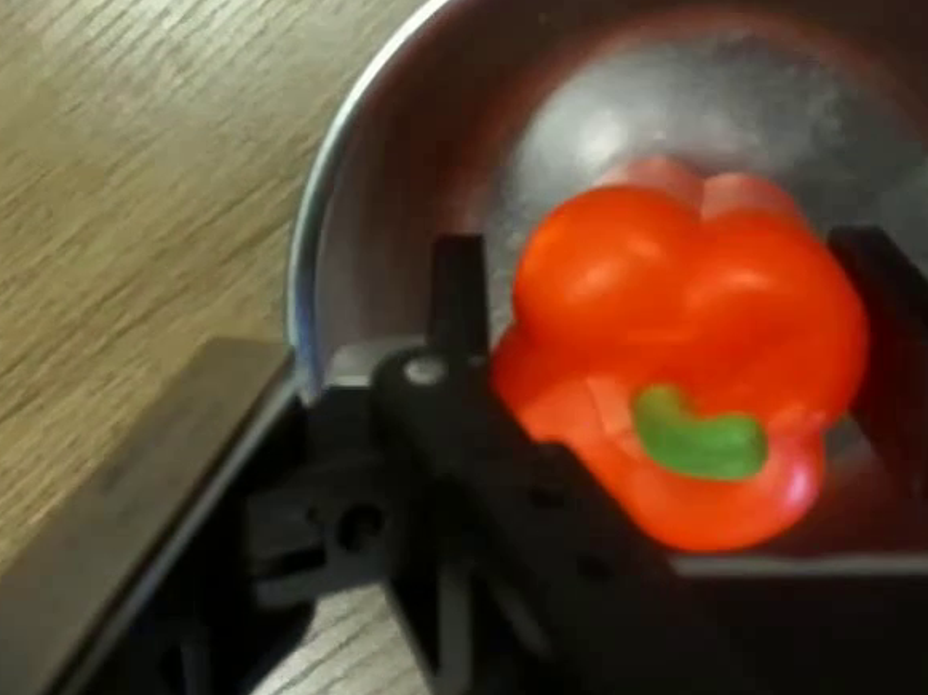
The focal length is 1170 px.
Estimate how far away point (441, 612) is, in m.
0.107
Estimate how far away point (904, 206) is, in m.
0.197
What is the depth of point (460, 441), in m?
0.105
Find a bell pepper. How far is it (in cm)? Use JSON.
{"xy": [678, 365], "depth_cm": 14.3}
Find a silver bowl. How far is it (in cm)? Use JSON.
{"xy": [741, 29], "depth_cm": 19.7}
